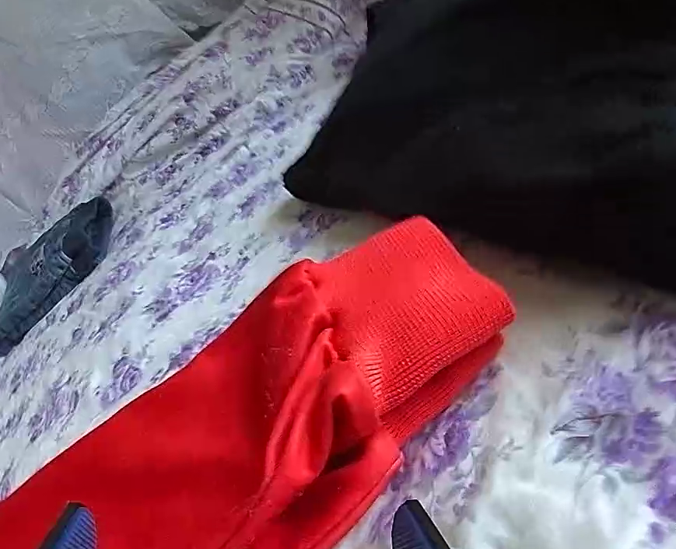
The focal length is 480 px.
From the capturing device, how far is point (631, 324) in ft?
0.400

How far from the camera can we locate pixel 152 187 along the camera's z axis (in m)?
0.631

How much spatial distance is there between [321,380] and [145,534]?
9.7 cm

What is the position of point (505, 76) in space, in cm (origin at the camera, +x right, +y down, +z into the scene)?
(7.1, -8.4, 17.9)

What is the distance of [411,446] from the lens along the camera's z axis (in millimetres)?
135

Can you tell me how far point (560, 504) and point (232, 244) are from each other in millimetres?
282

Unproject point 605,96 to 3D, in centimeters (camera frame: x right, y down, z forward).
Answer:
(9.1, -6.4, 13.5)

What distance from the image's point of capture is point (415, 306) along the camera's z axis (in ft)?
0.458

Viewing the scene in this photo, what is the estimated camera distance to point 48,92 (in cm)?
67.8

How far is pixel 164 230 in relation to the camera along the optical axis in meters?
0.471

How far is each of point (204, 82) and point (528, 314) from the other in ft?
2.111

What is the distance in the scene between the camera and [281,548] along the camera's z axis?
0.395 ft

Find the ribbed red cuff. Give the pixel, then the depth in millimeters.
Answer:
[407, 305], 142 millimeters

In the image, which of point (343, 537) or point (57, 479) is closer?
point (343, 537)

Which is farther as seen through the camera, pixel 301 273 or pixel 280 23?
pixel 280 23

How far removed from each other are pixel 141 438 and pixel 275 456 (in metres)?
0.094

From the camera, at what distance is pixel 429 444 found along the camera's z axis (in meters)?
0.133

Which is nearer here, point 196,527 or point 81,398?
point 196,527
